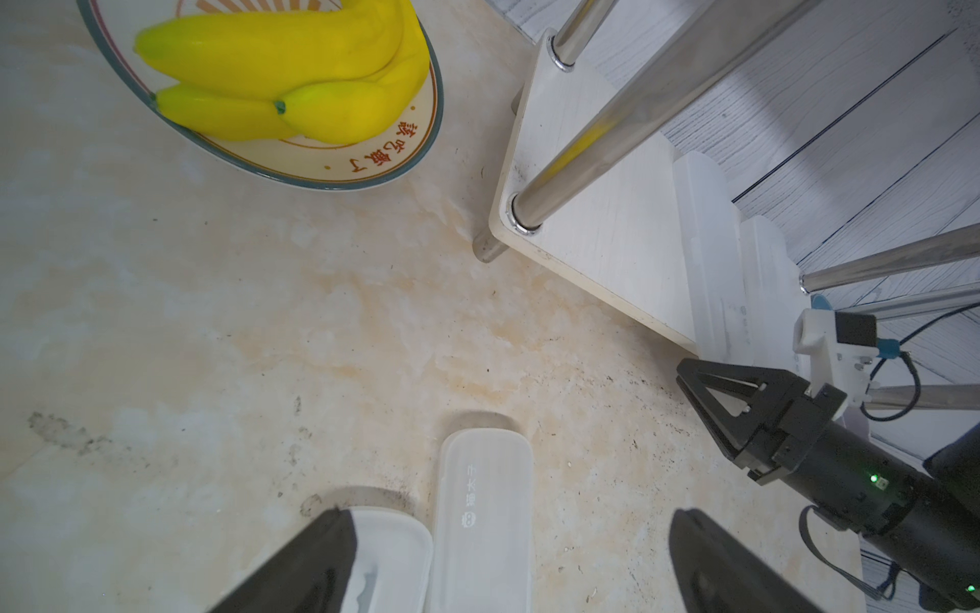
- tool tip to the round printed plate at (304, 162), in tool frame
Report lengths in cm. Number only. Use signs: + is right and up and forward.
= (-12.8, +7.5, +18.1)
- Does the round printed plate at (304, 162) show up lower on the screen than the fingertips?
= no
